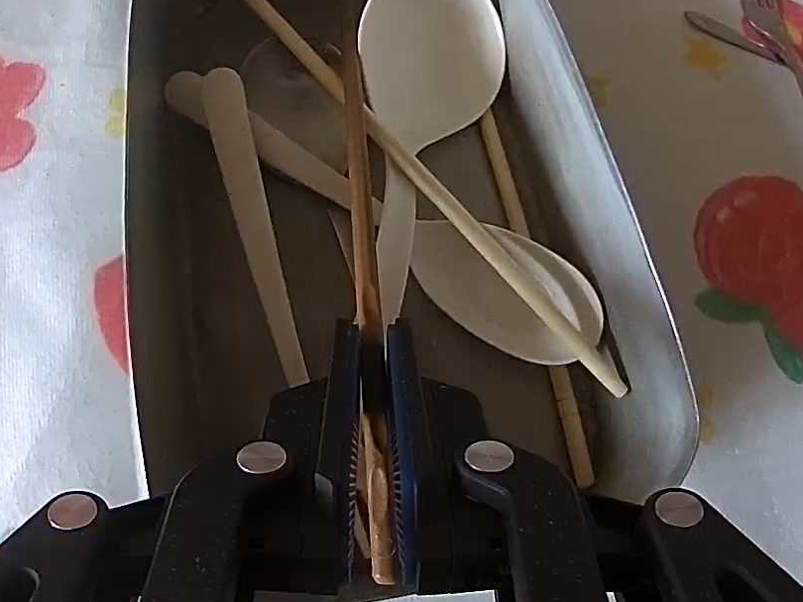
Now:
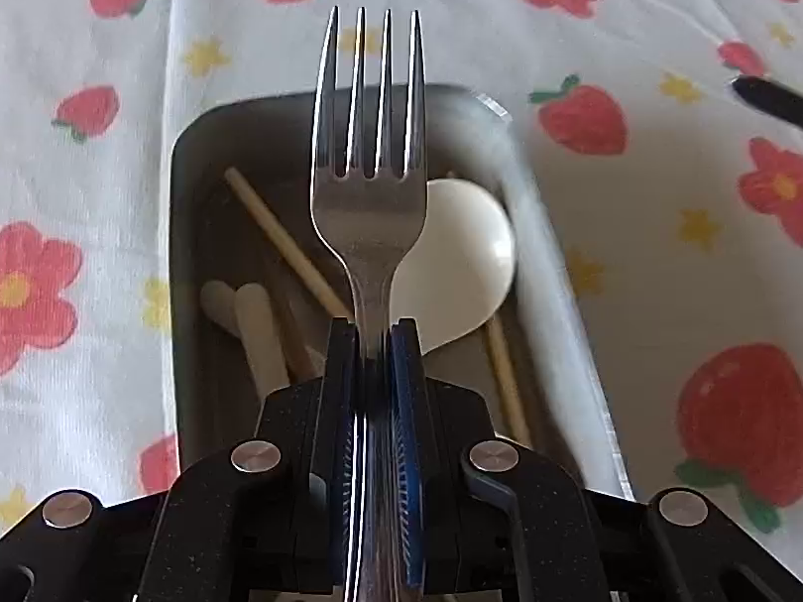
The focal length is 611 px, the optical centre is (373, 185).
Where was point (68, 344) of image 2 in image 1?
[25, 162]
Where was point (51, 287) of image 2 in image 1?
[10, 108]
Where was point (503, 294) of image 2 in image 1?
[497, 82]
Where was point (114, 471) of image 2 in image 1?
[66, 293]
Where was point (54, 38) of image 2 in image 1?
out of view
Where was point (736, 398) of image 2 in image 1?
[755, 229]
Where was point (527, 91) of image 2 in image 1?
out of view
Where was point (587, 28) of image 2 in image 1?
out of view
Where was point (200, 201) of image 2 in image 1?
out of view
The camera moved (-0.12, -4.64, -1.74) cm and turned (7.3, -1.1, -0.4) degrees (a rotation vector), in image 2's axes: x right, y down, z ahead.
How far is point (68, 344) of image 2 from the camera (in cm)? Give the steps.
In image 1: (25, 162)
Lens distortion: too large to triangulate
Depth ≈ 21.4 cm
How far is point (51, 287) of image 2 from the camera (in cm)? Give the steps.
In image 1: (10, 108)
Lens distortion: too large to triangulate
Depth ≈ 22.7 cm
